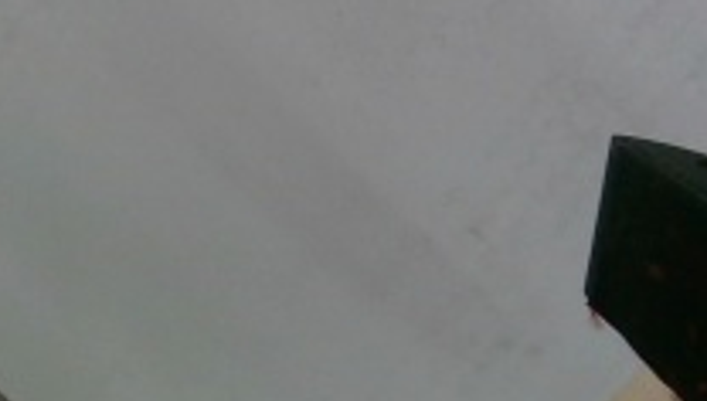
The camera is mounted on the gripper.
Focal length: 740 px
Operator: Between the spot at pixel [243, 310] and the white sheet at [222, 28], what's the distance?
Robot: 0.086m.
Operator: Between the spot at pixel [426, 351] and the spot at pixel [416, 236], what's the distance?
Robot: 0.035m.
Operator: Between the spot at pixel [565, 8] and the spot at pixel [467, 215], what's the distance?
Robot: 0.069m.
